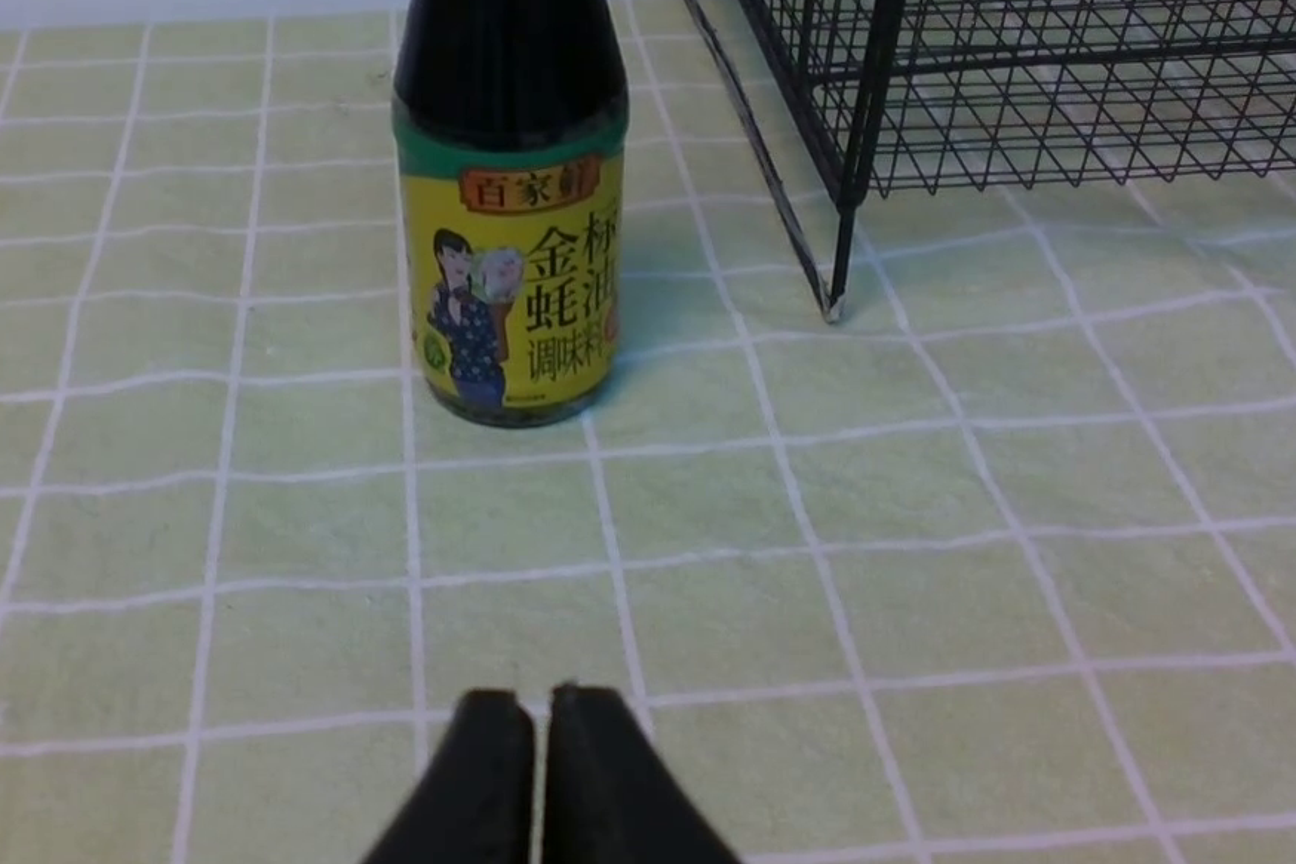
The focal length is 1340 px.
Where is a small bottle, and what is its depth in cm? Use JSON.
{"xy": [507, 79], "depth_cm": 29.5}
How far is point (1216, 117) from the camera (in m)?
0.49
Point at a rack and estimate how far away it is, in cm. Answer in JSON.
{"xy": [1278, 83], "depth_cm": 51.1}
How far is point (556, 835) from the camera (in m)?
0.10
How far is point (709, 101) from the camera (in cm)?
50.3
